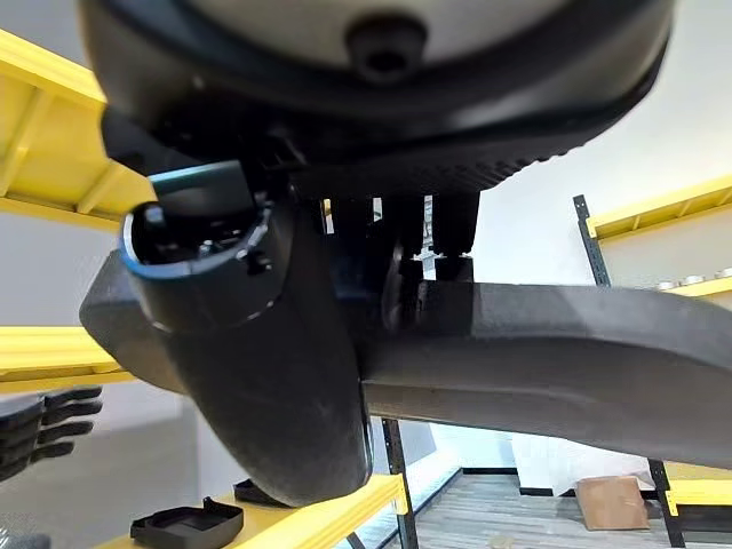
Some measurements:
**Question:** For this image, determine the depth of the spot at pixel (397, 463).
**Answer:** ~0.860 m

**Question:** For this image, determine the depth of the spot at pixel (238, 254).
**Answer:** ~0.055 m

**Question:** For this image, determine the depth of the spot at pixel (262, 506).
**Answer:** ~0.753 m

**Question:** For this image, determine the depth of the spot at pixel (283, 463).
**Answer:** ~0.087 m

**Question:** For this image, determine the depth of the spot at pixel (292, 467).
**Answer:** ~0.088 m

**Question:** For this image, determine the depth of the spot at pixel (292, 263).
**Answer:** ~0.061 m

